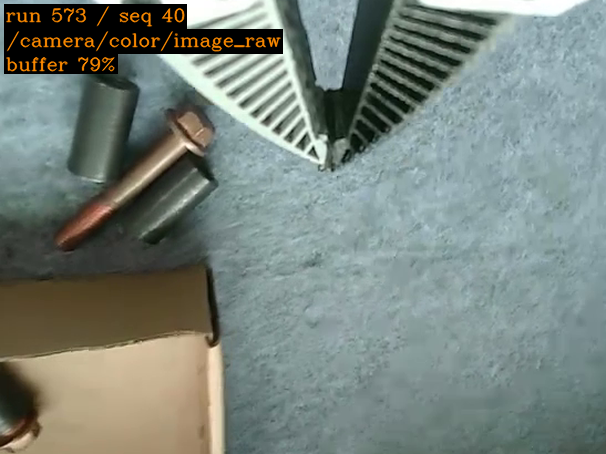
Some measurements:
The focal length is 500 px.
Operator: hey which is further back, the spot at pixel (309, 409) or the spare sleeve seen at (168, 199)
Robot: The spot at pixel (309, 409) lies farther out.
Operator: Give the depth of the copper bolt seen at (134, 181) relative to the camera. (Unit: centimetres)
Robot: I'd say 18.3 cm.
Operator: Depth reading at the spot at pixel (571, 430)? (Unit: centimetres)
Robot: Depth: 34.7 cm.
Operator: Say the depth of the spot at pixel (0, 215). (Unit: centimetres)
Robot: Depth: 18.6 cm.
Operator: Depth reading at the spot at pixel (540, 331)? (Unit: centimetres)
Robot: It's 29.3 cm away.
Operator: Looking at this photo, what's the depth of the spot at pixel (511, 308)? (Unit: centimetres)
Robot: 27.9 cm.
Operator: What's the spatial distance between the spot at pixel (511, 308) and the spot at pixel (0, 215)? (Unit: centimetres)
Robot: They're about 25.1 cm apart.
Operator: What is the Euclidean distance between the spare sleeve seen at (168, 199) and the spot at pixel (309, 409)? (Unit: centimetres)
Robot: Straight line: 15.1 cm.
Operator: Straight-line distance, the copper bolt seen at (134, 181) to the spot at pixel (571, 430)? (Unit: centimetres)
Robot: Somewhere around 33.6 cm.
